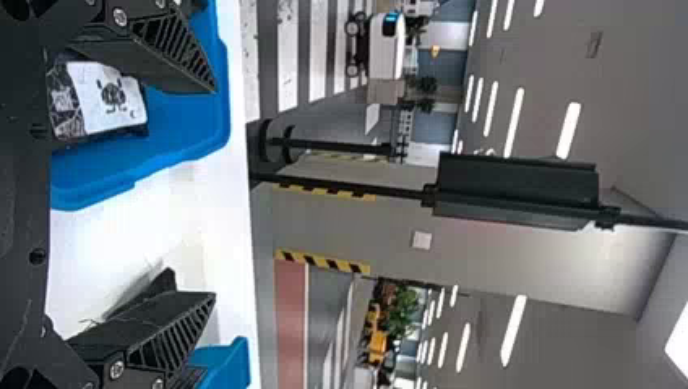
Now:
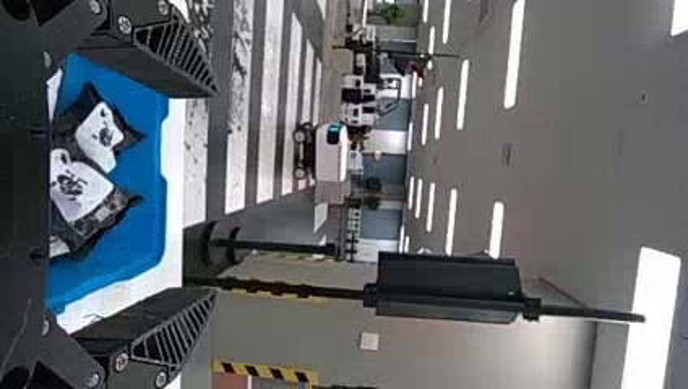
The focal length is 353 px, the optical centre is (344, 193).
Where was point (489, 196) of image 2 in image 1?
[563, 97]
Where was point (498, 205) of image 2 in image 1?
[574, 106]
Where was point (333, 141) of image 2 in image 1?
[389, 33]
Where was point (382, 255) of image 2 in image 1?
[442, 155]
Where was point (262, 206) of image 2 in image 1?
[314, 105]
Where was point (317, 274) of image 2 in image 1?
[371, 174]
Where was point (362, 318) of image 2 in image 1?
[416, 218]
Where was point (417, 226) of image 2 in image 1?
[474, 130]
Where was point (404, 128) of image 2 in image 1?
[467, 19]
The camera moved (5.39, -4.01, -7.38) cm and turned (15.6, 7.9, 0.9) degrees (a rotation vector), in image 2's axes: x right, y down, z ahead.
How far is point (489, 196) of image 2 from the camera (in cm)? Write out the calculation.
Same point in image 1: (563, 97)
Lens distortion: small
Without the rotation = (563, 97) rotated by (-15.6, -7.9, -0.9) degrees = (494, 196)
Disparity in x = 494 − 489 = 5 px, too small to triangulate
Estimated depth ≈ 475.8 cm
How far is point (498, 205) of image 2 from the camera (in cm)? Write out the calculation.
Same point in image 1: (574, 106)
Lens distortion: small
Without the rotation = (574, 106) rotated by (-15.6, -7.9, -0.9) degrees = (504, 204)
Disparity in x = 504 − 498 = 6 px, too small to triangulate
Estimated depth ≈ 432.3 cm
